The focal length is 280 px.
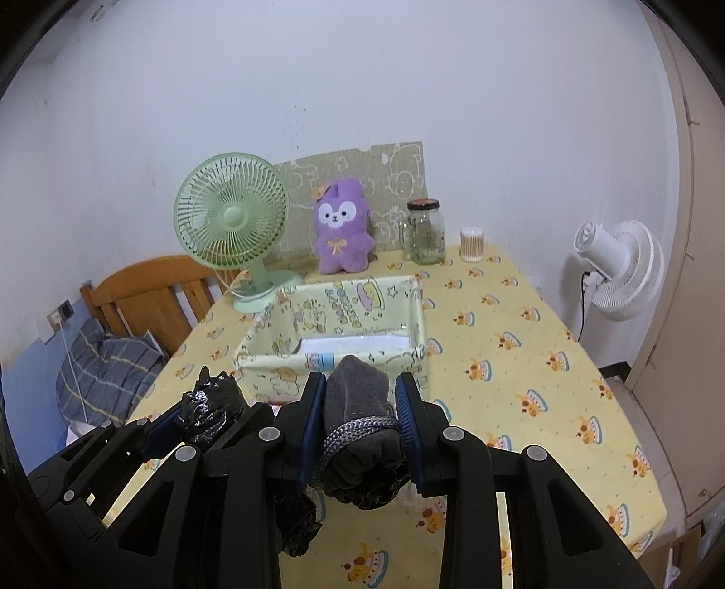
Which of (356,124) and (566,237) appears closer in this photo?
(356,124)

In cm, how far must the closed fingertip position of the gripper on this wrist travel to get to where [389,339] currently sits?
26.9

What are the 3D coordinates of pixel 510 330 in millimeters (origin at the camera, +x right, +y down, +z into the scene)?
(227, 30, 379)

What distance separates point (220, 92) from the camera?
50.1cm

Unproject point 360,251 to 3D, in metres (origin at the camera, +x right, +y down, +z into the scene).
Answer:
(0.001, -0.134, 0.623)

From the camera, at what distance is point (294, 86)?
50.7 centimetres

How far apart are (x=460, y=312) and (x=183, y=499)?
1.473 ft

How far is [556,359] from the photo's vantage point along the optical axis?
0.31 m

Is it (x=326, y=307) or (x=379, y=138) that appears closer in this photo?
(x=326, y=307)

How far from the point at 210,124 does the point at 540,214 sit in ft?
3.10

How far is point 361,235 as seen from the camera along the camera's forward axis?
0.62 meters

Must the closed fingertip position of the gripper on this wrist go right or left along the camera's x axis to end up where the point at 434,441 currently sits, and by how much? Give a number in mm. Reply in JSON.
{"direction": "right", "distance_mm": 21}

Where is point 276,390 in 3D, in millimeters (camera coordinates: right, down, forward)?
(-90, 85, 281)

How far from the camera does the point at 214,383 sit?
0.437 feet

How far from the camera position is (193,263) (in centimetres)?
74.6

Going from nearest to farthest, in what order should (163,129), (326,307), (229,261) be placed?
(326,307) < (229,261) < (163,129)

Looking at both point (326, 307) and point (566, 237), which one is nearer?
point (326, 307)

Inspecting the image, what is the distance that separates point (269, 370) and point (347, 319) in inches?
6.22

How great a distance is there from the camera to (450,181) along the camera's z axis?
0.62 meters

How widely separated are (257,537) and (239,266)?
522mm

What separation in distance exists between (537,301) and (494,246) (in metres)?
0.28

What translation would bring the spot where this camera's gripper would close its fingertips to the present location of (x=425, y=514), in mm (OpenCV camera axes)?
(56, 143, 63)

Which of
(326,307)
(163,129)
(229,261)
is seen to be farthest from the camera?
(163,129)

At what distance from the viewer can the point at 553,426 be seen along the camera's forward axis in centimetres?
23.1

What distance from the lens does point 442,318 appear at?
0.43 metres

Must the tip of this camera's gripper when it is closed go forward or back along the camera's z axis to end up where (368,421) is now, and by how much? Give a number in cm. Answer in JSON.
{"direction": "back", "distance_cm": 3.7}

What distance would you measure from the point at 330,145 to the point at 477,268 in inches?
17.87
